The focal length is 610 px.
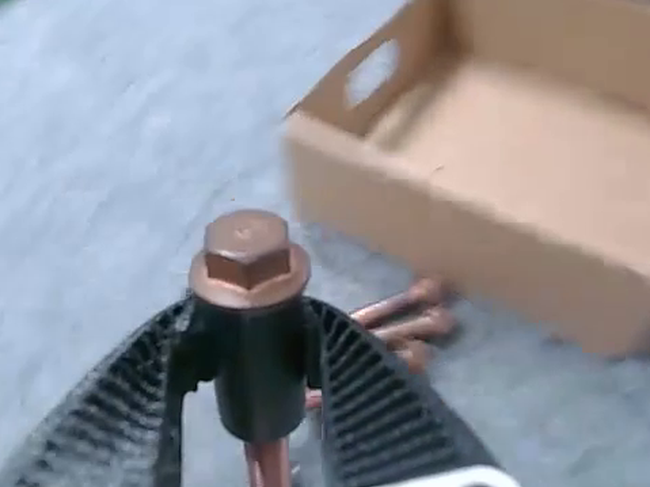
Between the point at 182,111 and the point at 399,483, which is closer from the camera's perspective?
the point at 399,483

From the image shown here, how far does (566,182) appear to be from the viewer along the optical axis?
0.34m

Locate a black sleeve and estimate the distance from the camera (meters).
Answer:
[257,372], 0.124 meters

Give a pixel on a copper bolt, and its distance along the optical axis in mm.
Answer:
(253, 255), 112 mm

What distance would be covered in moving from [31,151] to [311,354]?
0.32 meters

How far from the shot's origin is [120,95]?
404mm

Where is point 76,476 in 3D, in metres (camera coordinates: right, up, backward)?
(-0.033, -0.031, -0.081)

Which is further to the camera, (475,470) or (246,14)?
(246,14)

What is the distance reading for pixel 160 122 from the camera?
384mm

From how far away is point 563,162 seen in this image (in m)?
0.35

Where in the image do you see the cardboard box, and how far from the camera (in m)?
(463,238), 0.271 m

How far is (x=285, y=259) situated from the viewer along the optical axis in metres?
0.12

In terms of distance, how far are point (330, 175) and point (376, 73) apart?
0.12m

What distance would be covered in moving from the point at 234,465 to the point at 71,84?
0.29 m

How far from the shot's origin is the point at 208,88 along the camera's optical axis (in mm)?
405

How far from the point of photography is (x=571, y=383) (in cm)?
27.4

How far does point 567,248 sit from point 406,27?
0.17 metres

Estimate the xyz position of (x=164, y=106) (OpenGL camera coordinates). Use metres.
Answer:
(-0.104, 0.089, -0.394)

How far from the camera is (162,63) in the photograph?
0.42m
